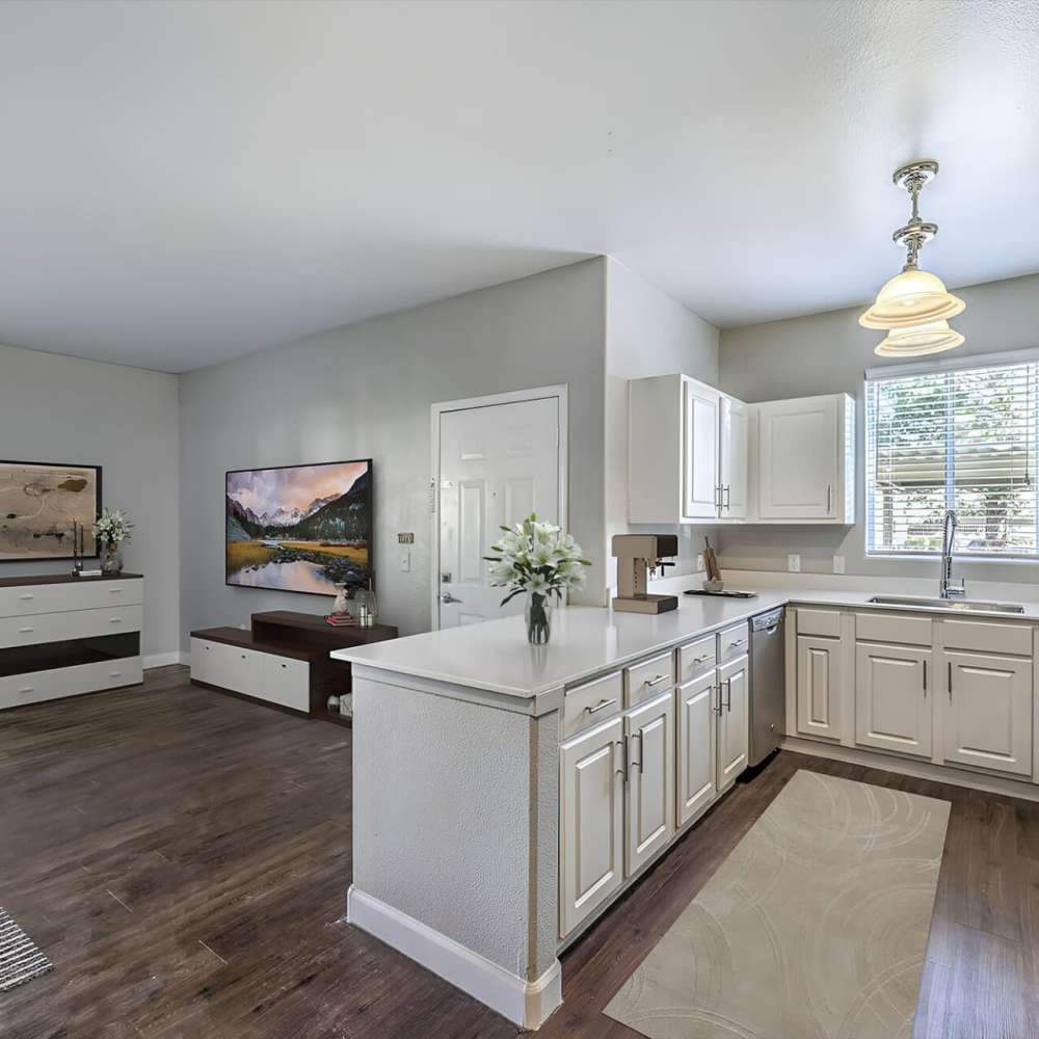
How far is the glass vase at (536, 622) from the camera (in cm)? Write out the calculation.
Edges: (536, 592), (538, 645)
Real size: about 19.0 cm
Apparent size = sqrt((538 - 536)^2 + (645 - 592)^2) = 53 px
Focal length: about 660 px
Depth = focal length * real size / apparent size = 660 * 19.0 / 53 = 236.6 cm
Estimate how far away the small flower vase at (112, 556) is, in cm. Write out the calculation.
Edges: (111, 542), (111, 574)
Real size: about 25.9 cm
Apparent size = 574 - 542 = 32 px
Depth = focal length * real size / apparent size = 660 * 25.9 / 32 = 534.2 cm
